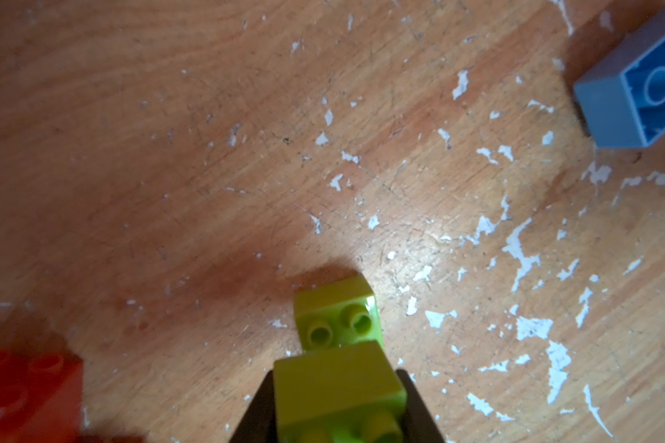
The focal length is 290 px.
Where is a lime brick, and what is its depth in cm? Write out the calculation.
Position in the image: (346, 433)
Edge pixels: (276, 420), (403, 413)
Span in pixels = √((403 − 276)² + (420 − 413)²) = 127 px
Actual span ≈ 3.0 cm
Depth = focal length × actual span ÷ span in pixels = 290 × 3.0 ÷ 127 = 6.9 cm
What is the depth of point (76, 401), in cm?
11.2
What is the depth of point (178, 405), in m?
0.124
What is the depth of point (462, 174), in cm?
12.6
